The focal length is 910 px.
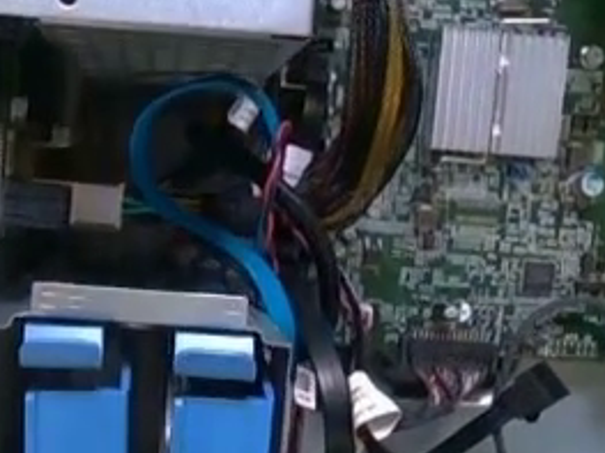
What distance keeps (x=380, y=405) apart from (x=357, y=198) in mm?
90

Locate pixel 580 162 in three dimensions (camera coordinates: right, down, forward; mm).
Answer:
(94, -21, 331)

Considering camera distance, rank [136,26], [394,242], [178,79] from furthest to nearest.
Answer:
[394,242], [178,79], [136,26]

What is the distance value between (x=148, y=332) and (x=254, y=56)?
6.2cm

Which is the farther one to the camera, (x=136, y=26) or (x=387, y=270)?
(x=387, y=270)

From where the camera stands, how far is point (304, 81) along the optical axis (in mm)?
299

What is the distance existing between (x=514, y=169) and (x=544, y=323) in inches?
2.22

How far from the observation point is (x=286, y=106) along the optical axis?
30.5 centimetres

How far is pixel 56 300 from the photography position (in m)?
0.18

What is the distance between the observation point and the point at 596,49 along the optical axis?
331mm

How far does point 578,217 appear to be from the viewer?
0.34 metres

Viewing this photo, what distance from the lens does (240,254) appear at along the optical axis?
232 millimetres

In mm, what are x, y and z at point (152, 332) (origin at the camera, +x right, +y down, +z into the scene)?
(-31, 22, 187)

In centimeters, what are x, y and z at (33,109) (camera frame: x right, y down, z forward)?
(-6.0, -2.6, 19.8)

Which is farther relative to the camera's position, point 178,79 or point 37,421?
point 178,79

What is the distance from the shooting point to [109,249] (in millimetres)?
237

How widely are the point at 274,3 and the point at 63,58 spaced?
0.06 meters

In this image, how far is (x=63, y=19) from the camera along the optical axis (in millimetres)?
166

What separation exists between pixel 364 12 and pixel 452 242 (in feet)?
0.37

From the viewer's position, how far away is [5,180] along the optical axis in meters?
0.19

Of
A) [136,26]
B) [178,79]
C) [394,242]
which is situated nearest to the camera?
[136,26]

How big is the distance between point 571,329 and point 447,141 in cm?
8.4

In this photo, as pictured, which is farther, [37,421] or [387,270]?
[387,270]
